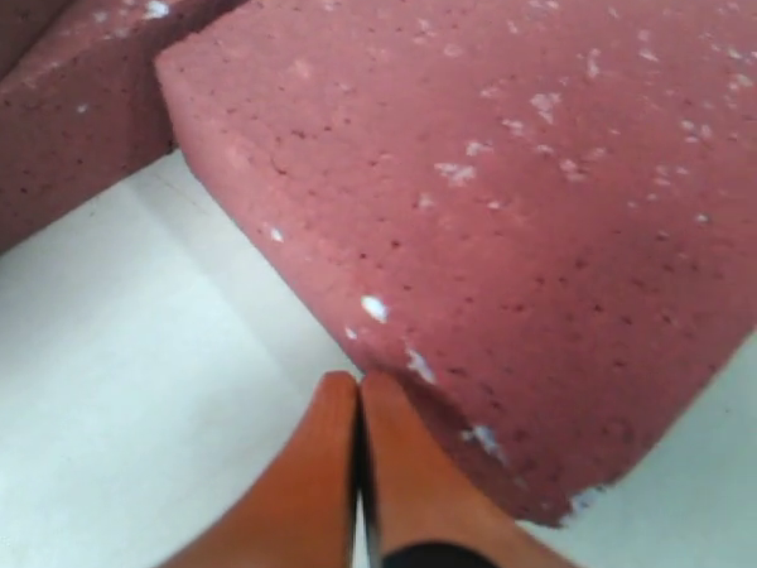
To grasp the brick near (497, 177), the jaws have to slide right.
The estimated depth of the brick near (497, 177) from the camera is 121 millimeters.
Looking through the wrist camera, the vertical separation between the gripper's forward line and the brick near (497, 177) is 44 millimeters up.
